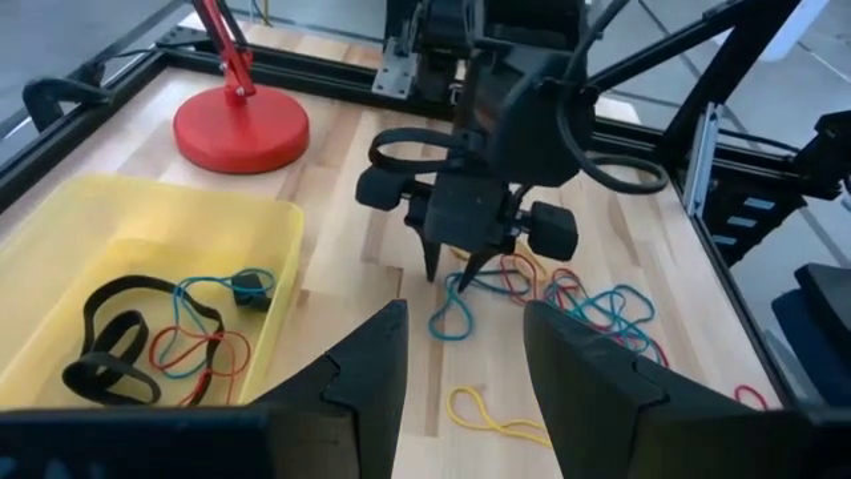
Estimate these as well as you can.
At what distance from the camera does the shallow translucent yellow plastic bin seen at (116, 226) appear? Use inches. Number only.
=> 15
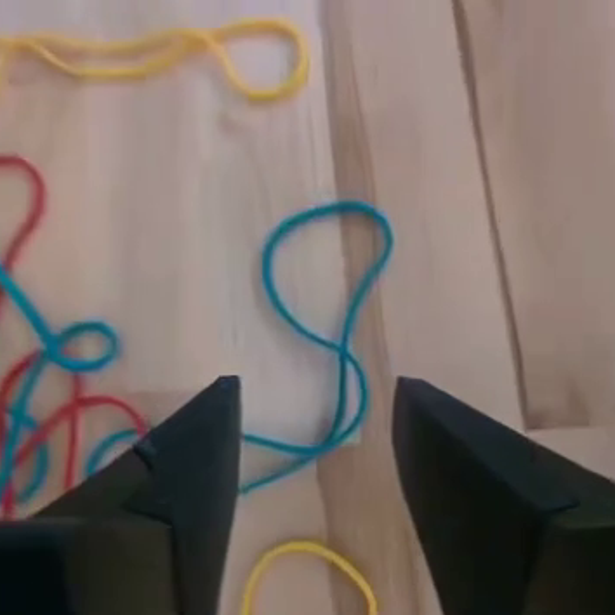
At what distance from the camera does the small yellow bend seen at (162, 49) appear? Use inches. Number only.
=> 8
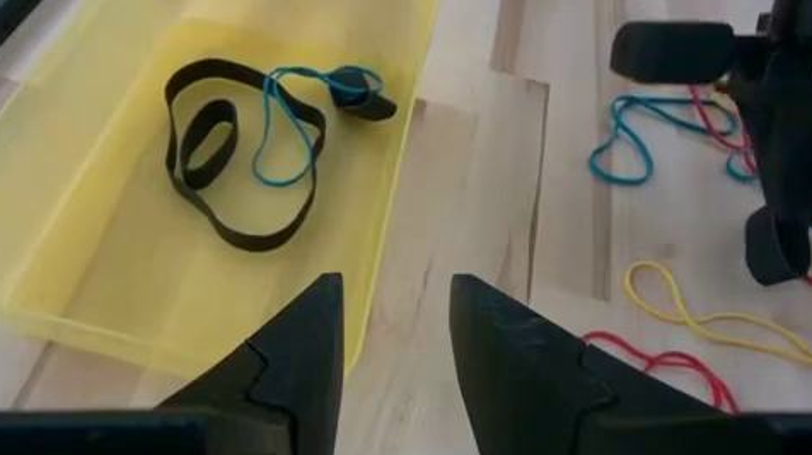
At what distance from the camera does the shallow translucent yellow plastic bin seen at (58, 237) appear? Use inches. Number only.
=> 11
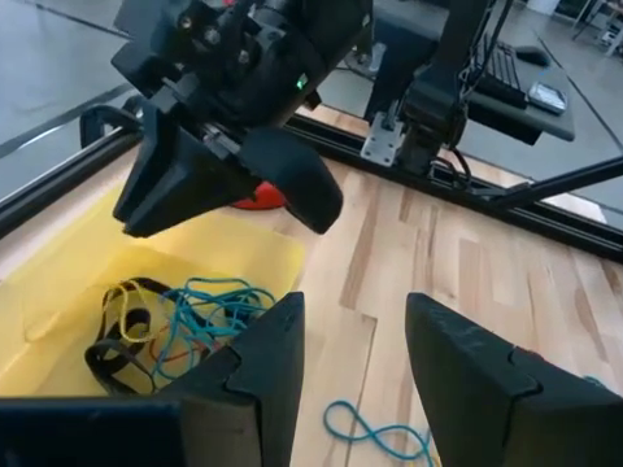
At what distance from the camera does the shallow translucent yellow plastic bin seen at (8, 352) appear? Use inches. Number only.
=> 12
